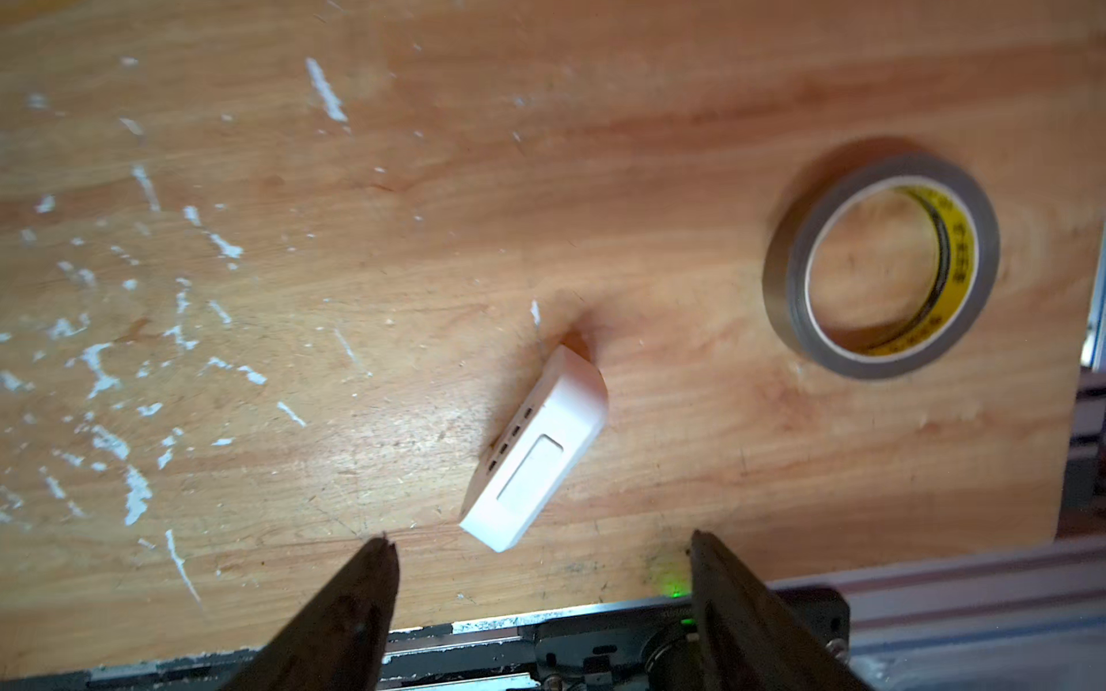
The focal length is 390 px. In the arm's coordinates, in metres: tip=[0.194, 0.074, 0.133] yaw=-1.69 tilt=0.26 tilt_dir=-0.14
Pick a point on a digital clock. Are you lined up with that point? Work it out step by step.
Digital clock: pixel (540, 441)
Spot straight below the gripper: (543, 428)
Gap right in the picture ≈ -0.001 m
Gap up in the picture ≈ -0.006 m
Picture right, in the arm's axes = (cos(yaw), sin(yaw)) = (cos(-1.69), sin(-1.69)) = (-0.119, -0.993)
Picture up, in the arm's axes = (-sin(yaw), cos(yaw)) = (0.993, -0.119)
Move = gap right × picture right + gap up × picture up = -0.001 × (-0.119, -0.993) + (-0.006) × (0.993, -0.119) = (-0.006, 0.002) m
Target = tip + move = (0.194, 0.074) + (-0.006, 0.002) = (0.188, 0.076) m
Distance to move = √((-0.006)² + 0.002²) = 0.006 m
Lined up (within 0.02 m)? 0.006 < 0.02, so yes
